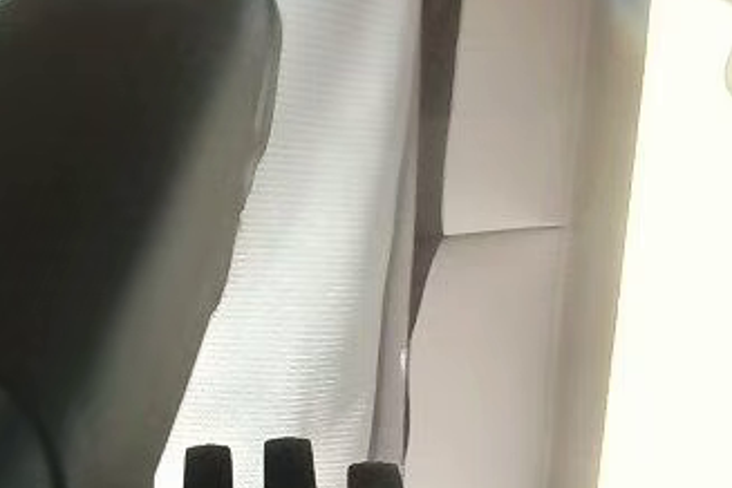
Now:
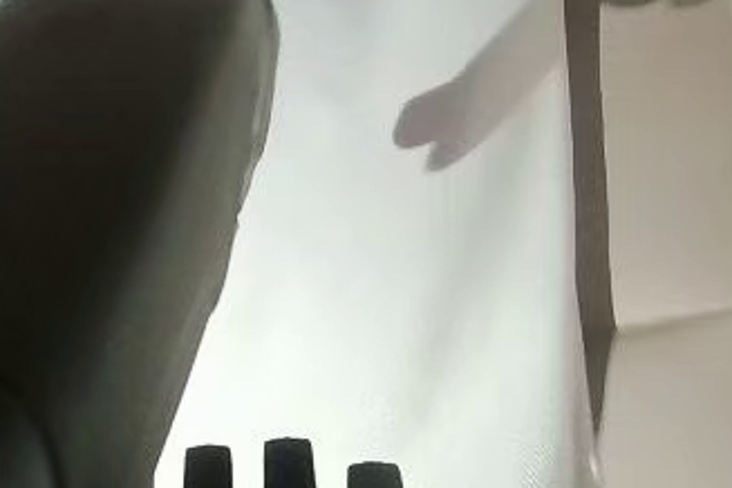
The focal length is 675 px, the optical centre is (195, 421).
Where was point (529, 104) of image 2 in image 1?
[358, 7]
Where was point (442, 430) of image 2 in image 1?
[244, 293]
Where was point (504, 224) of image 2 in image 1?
[321, 118]
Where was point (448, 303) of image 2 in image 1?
[262, 182]
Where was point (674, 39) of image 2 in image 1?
out of view
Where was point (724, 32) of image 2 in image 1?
out of view
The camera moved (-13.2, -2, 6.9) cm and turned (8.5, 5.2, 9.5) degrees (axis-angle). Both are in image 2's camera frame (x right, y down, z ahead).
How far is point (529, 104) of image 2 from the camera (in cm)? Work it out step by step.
Same point in image 1: (358, 7)
Lens distortion: small
With the camera's turn undone = (358, 7) rotated by (-8.5, -5.2, -9.5) degrees = (229, 124)
Disparity in x = 229 - 529 = -300 px
Pixels from centre = 229 - 195 = 34 px
Depth = (focal length × move right - pixels from centre × move ahead) / disparity = (675 × (-13.2) - 34 × 6.9) / (-300) = (-8910 - 234.6) / (-300) = -9144.6 / (-300) = 30.5 cm
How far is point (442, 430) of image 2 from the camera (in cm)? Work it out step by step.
Same point in image 1: (244, 293)
Lens distortion: small
With the camera's turn undone = (244, 293) rotated by (-8.5, -5.2, -9.5) degrees = (169, 393)
Disparity in x = 169 - 442 = -273 px
Pixels from centre = 169 - 195 = -26 px
Depth = (focal length × move right - pixels from centre × move ahead) / disparity = (675 × (-13.2) - (-26) × 6.9) / (-273) = (-8910 - (-179.4)) / (-273) = -8730.6 / (-273) = 32.0 cm
